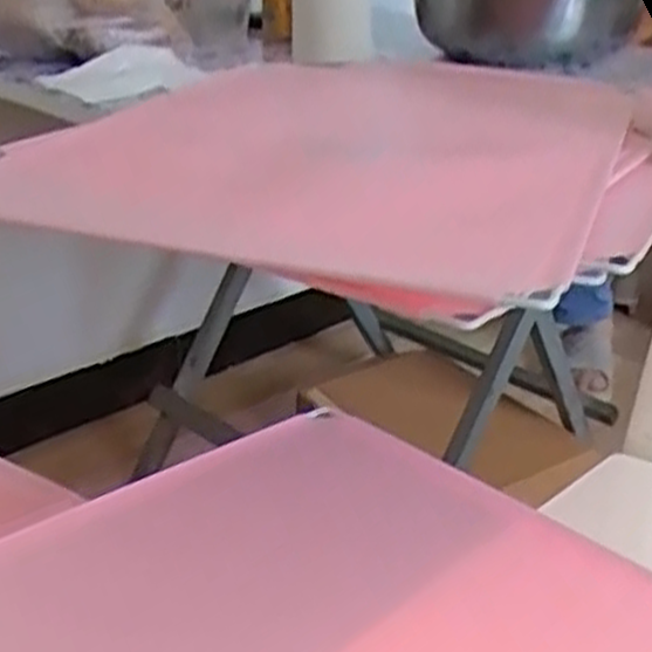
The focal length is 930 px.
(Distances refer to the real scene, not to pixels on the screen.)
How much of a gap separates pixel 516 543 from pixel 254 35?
3.070 feet

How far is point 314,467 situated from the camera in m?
0.614

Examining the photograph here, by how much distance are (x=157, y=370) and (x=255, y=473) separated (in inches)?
35.74

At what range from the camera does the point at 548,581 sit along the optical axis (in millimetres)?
479

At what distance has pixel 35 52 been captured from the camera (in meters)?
0.972

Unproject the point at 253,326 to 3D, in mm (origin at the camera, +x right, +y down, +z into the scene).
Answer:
(-124, 0, 1596)

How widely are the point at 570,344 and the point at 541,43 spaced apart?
2.178 ft

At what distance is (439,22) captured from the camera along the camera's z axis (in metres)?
1.152

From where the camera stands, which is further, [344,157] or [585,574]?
[344,157]

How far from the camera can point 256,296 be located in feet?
5.086

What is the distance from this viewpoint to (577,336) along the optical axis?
163.9cm

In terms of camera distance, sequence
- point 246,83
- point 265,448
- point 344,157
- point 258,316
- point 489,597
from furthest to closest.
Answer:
1. point 258,316
2. point 246,83
3. point 344,157
4. point 265,448
5. point 489,597

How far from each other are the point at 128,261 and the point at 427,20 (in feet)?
1.567

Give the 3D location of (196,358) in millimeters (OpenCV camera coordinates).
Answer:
(-178, 45, 1281)

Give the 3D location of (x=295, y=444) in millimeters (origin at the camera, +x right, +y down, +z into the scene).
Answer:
(-20, 78, 609)

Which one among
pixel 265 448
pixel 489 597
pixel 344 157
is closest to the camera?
pixel 489 597

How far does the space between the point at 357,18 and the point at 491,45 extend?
175 millimetres

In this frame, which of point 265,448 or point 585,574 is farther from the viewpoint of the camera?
point 265,448

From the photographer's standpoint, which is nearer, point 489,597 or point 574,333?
point 489,597

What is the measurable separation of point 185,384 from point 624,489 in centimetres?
77.1

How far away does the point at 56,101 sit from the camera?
0.846 m

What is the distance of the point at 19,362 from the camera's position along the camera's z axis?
3.973 ft

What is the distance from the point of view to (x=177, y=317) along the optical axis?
1444mm
